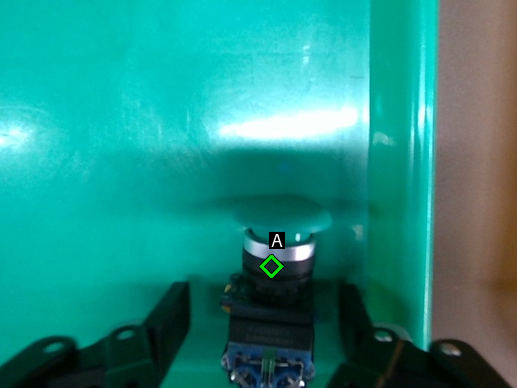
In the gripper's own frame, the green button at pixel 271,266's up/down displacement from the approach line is 27 mm up.
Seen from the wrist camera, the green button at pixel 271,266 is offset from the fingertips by 3 mm to the right.
